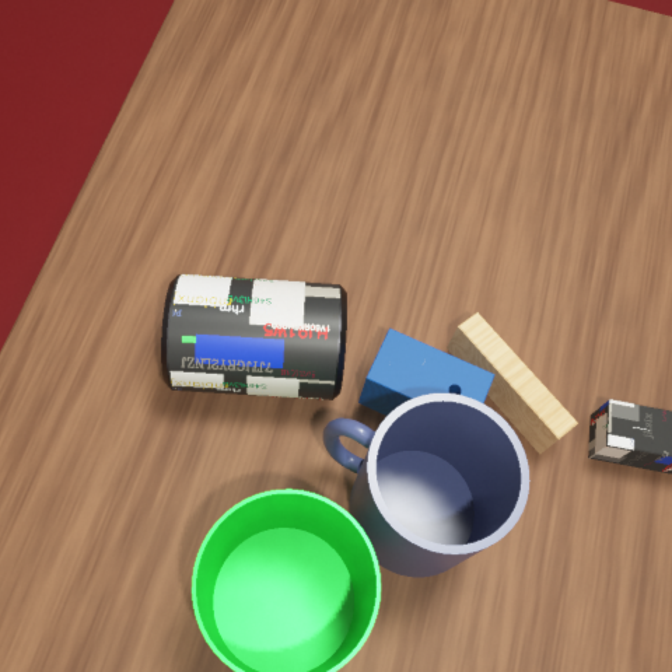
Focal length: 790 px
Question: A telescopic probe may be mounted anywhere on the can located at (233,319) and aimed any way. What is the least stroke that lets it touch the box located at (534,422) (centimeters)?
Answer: 7

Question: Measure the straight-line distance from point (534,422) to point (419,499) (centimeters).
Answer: 9

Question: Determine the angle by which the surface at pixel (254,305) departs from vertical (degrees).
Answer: 82

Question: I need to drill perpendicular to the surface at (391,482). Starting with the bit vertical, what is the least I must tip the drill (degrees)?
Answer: 0

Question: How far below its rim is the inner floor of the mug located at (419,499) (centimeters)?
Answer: 10

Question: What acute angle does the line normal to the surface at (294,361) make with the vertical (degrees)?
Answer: 44

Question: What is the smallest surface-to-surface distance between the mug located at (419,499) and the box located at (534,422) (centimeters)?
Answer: 5

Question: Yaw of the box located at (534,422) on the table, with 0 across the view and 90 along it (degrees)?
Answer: 52

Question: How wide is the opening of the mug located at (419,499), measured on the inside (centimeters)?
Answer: 8

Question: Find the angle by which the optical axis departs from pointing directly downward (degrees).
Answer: 23

